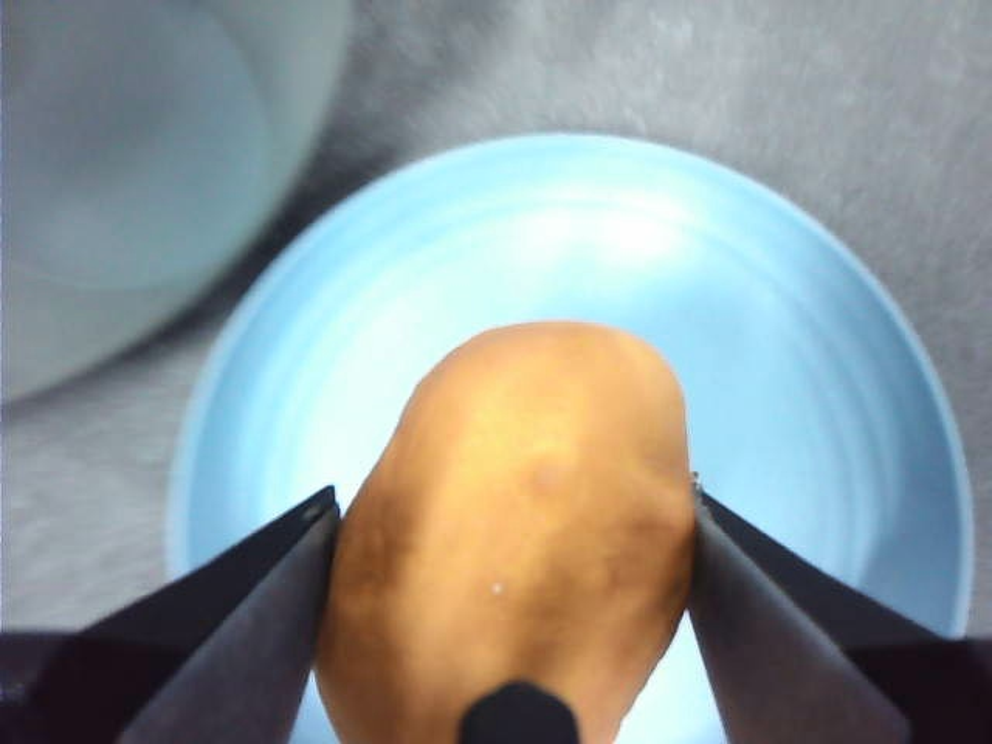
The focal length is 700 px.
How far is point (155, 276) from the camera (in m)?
0.20
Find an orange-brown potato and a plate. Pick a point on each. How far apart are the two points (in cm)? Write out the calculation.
Orange-brown potato: at (518, 530), depth ~ 9.4 cm
Plate: at (825, 434), depth ~ 20.2 cm
Offset across the image ~ 9.0 cm
Depth offset = 20.2 - 9.4 = 10.8 cm
Distance = sqrt(offset across the image**2 + depth offset**2) = sqrt(9.0**2 + 10.8**2) = 14.1 cm
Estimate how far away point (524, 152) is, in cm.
20.2
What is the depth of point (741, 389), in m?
0.20
